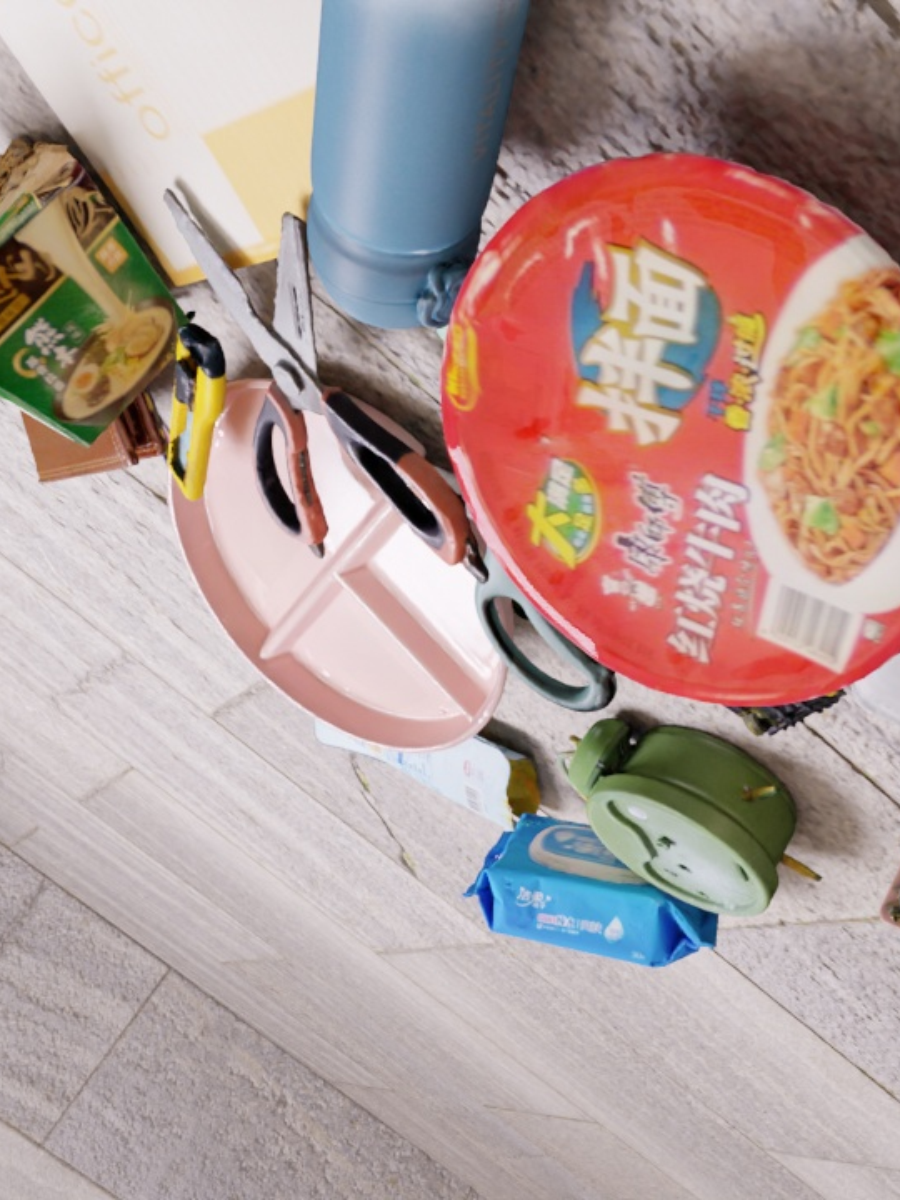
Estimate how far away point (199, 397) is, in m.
0.751
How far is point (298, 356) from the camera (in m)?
0.694
